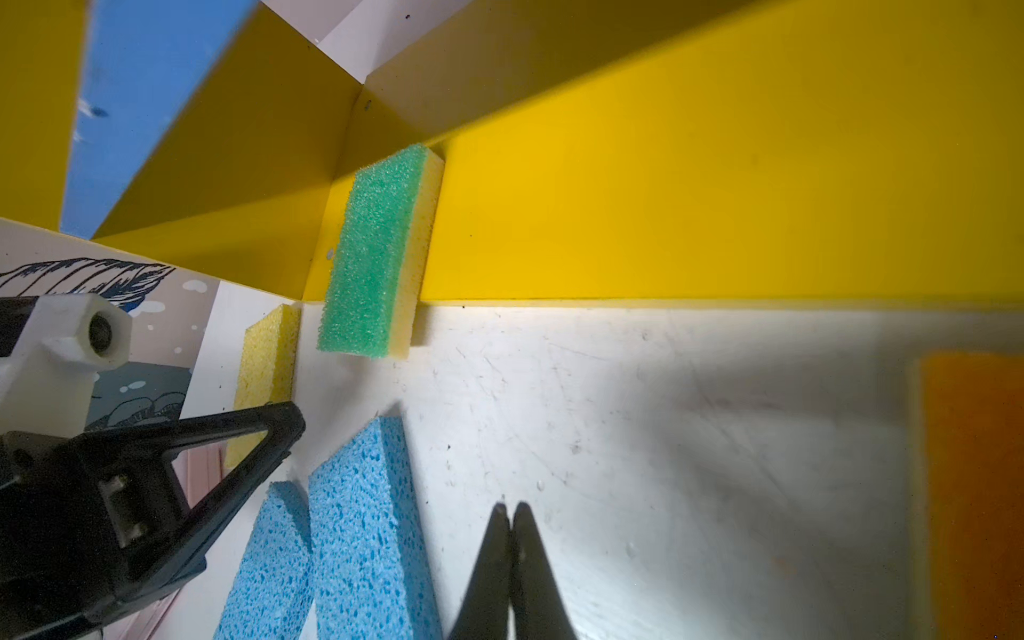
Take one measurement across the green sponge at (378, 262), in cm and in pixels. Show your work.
Physical size ~ 11.5 cm
Edge pixels: (361, 355), (400, 150)
Size in the image = sqrt((400 - 361)**2 + (355 - 150)**2) = 209 px
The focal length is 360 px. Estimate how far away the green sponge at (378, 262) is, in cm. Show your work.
Distance from the camera = focal length * physical size / size in the image = 360 * 11.5 / 209 = 19.8 cm
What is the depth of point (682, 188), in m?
0.127
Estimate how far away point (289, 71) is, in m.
0.290
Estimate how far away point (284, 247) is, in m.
0.291
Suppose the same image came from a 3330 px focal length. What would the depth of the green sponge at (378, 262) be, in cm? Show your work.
Distance from the camera = focal length * physical size / size in the image = 3330 * 11.5 / 209 = 183.2 cm
